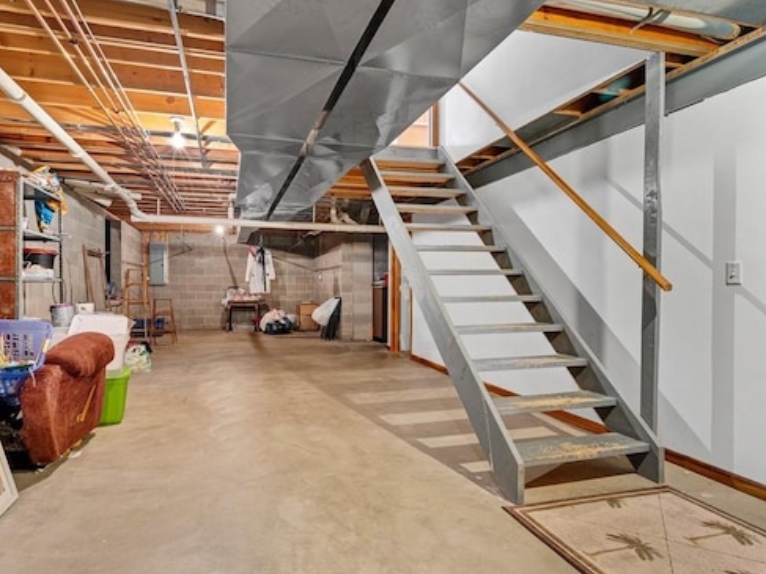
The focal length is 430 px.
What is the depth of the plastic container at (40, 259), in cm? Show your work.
Edge pixels: (23, 253), (57, 256)
Physical size ~ 31.3 cm
Size in the image = sqrt((57 - 23)**2 + (256 - 253)**2) = 34 px
Depth = focal length * physical size / size in the image = 430 * 31.3 / 34 = 395.9 cm
